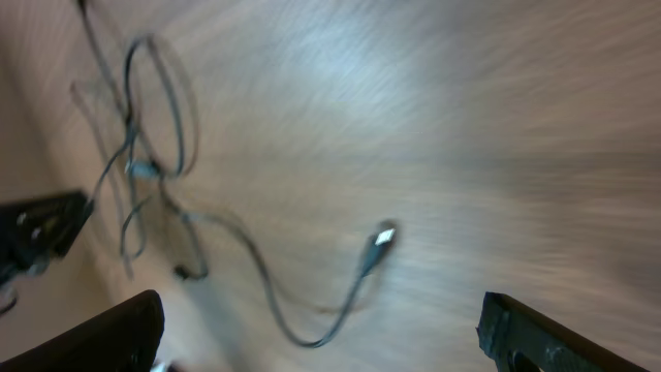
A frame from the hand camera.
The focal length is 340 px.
[request] What's the sideways correction so the jaws line up with the small plug near <382, 241>?
[reply] 0.027 meters right
[request] Estimate the distance between the camera and the small plug near <382, 241>.
[reply] About 0.167 meters
